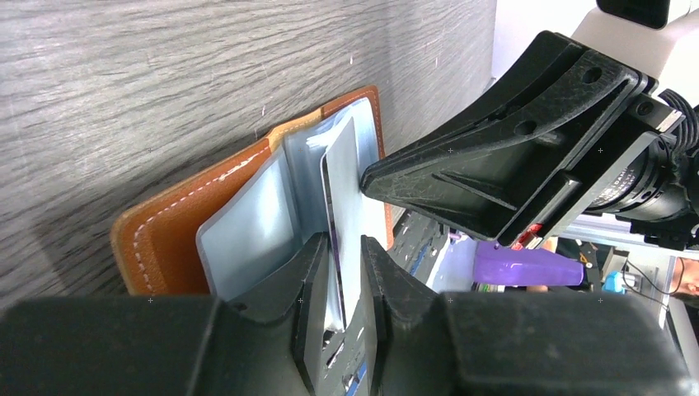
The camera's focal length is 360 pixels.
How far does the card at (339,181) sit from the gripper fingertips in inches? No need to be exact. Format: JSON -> {"answer_in": 1}
